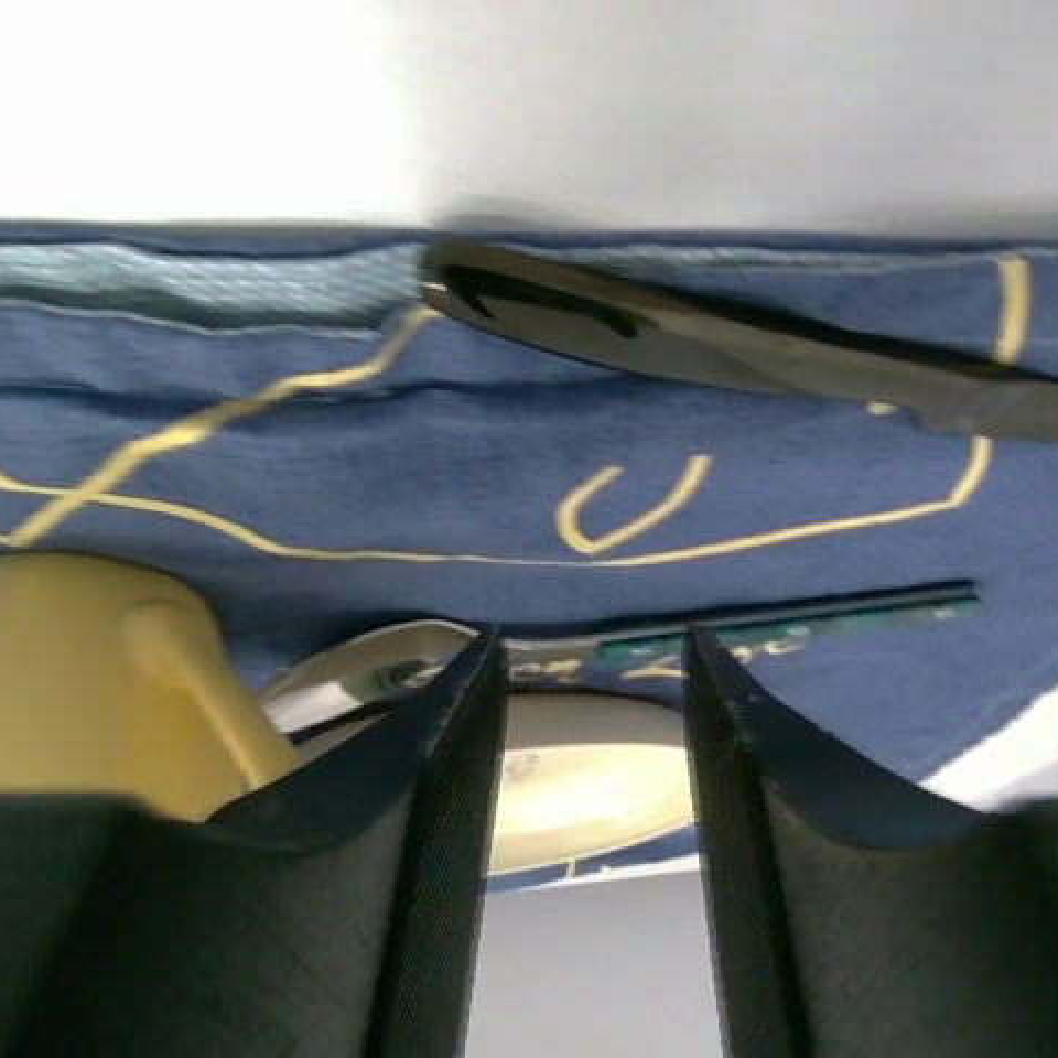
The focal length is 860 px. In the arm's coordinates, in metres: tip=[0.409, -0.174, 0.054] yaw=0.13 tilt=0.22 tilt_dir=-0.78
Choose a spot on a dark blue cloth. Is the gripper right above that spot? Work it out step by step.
Dark blue cloth: at (51, 358)
Spot straight below the gripper: (566, 478)
Gap right in the picture ≈ -0.074 m
Gap up in the picture ≈ 0.044 m
Picture right, in the arm's axes = (cos(yaw), sin(yaw)) = (cos(0.13), sin(0.13)) = (0.992, 0.130)
Picture up, in the arm's axes = (-sin(yaw), cos(yaw)) = (-0.130, 0.992)
Move = gap right × picture right + gap up × picture up = -0.074 × (0.992, 0.130) + 0.044 × (-0.130, 0.992) = (-0.079, 0.034) m
Target = tip + move = (0.409, -0.174) + (-0.079, 0.034) = (0.330, -0.140) m
Distance to move = √((-0.079)² + 0.034²) = 0.086 m
Lined up (within 0.02 m)? 0.086 ≥ 0.02, so no
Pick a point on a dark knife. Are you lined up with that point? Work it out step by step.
Dark knife: at (565, 309)
Spot straight below the gripper: (566, 478)
Gap right in the picture ≈ 0.002 m
Gap up in the picture ≈ 0.044 m
Picture right, in the arm's axes = (cos(yaw), sin(yaw)) = (cos(0.13), sin(0.13)) = (0.992, 0.130)
Picture up, in the arm's axes = (-sin(yaw), cos(yaw)) = (-0.130, 0.992)
Move = gap right × picture right + gap up × picture up = 0.002 × (0.992, 0.130) + 0.044 × (-0.130, 0.992) = (-0.004, 0.044) m
Target = tip + move = (0.409, -0.174) + (-0.004, 0.044) = (0.405, -0.130) m
Distance to move = √((-0.004)² + 0.044²) = 0.044 m
Lined up (within 0.02 m)? 0.044 ≥ 0.02, so no
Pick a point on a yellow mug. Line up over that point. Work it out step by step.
Yellow mug: at (47, 673)
Spot straight below the gripper: (566, 478)
Gap right in the picture ≈ -0.101 m
Gap up in the picture ≈ -0.012 m
Picture right, in the arm's axes = (cos(yaw), sin(yaw)) = (cos(0.13), sin(0.13)) = (0.992, 0.130)
Picture up, in the arm's axes = (-sin(yaw), cos(yaw)) = (-0.130, 0.992)
Move = gap right × picture right + gap up × picture up = -0.101 × (0.992, 0.130) + (-0.012) × (-0.130, 0.992) = (-0.099, -0.025) m
Target = tip + move = (0.409, -0.174) + (-0.099, -0.025) = (0.310, -0.199) m
Distance to move = √((-0.099)² + (-0.025)²) = 0.102 m
Lined up before the move (within 0.02 m)? 0.102 ≥ 0.02, so no
